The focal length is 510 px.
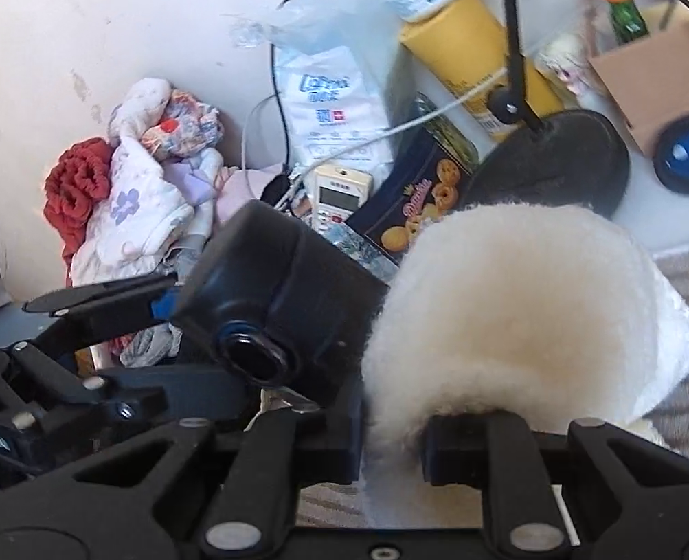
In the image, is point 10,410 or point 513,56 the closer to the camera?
point 10,410

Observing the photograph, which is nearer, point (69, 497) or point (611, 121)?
point (69, 497)

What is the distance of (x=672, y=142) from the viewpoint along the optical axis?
0.947 ft

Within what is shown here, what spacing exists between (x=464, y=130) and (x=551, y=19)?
6.46 inches

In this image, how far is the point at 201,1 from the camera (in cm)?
58.3

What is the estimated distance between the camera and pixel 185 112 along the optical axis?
724 mm

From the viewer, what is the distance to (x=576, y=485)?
0.076 meters

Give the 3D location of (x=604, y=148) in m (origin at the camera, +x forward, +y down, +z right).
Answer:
(0.333, -0.097, 0.190)

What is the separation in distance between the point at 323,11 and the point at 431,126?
0.162 m

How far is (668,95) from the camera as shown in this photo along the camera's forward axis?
0.904 feet

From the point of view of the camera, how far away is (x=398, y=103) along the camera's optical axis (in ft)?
1.418

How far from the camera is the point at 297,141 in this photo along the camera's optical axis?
1.483 feet

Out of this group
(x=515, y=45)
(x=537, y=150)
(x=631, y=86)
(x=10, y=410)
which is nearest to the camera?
(x=10, y=410)

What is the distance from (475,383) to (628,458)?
0.121 feet

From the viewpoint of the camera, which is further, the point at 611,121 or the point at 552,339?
the point at 611,121

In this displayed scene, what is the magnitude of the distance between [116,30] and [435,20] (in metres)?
0.546

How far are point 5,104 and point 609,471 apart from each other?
4.406 ft

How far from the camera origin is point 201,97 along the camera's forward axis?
0.739 meters

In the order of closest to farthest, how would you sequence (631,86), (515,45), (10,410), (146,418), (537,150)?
(10,410), (146,418), (631,86), (515,45), (537,150)

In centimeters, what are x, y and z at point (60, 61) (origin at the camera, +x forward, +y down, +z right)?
(78.5, -39.9, -53.9)

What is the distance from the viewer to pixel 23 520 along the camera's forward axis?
0.172 ft

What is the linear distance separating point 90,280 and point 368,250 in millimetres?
445

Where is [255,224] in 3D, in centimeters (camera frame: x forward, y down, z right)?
(17.1, -1.9, -3.0)
